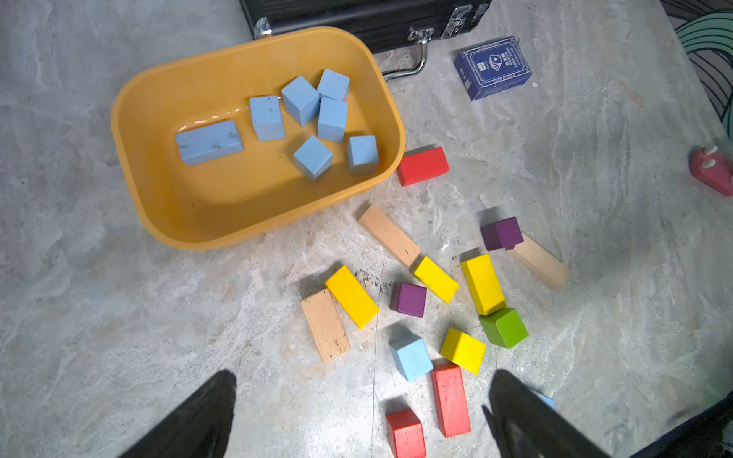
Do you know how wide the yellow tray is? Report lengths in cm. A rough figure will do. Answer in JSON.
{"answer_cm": 17}
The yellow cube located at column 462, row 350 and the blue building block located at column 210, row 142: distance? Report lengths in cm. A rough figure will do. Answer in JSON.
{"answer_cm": 33}
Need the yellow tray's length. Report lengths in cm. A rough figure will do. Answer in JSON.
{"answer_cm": 25}
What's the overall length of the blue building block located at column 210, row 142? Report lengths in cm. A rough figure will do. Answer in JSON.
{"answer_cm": 6}
